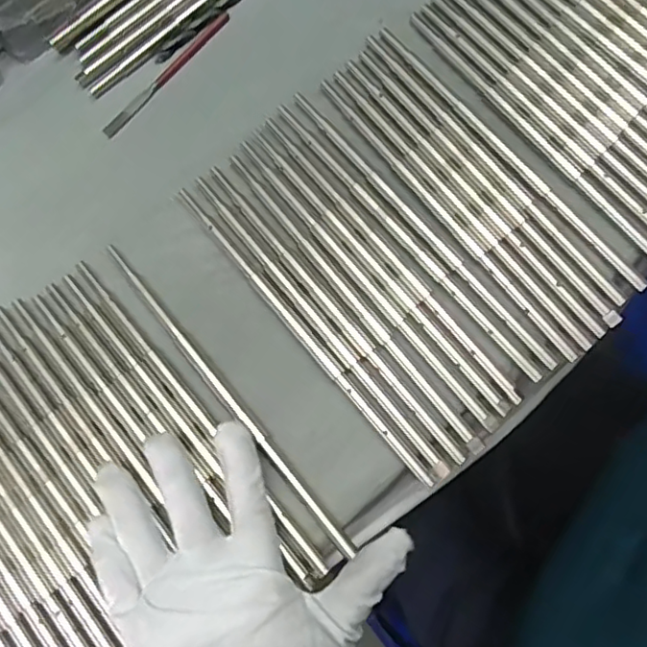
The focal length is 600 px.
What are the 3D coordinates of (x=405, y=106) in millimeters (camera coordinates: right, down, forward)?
(48, -128, 351)

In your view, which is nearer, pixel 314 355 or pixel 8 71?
pixel 314 355

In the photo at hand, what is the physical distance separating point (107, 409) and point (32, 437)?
0.137ft

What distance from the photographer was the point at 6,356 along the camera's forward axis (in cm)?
32.7

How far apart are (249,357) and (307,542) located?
0.100m

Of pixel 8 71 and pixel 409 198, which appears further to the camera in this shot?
pixel 8 71

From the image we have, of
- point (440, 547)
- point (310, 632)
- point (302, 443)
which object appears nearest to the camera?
point (310, 632)

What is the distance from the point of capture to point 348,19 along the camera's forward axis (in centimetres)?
36.9

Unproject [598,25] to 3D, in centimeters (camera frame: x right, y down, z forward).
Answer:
(16.3, -17.6, 35.3)

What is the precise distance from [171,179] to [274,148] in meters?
0.063

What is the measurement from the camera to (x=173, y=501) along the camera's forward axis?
29.0cm

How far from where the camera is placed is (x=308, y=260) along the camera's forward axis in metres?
0.331

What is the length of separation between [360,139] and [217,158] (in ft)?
0.277

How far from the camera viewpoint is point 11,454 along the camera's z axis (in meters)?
0.313

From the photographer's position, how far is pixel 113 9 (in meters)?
0.373

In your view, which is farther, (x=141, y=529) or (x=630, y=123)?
(x=630, y=123)

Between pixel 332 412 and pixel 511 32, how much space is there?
9.81 inches

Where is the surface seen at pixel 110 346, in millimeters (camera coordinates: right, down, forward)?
(-116, 12, 326)

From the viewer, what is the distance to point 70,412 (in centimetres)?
31.7

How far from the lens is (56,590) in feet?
0.968

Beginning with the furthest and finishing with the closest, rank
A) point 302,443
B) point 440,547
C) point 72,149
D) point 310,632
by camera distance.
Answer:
point 440,547 > point 72,149 > point 302,443 > point 310,632

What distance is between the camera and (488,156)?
33.8 centimetres

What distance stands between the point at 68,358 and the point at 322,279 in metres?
0.144
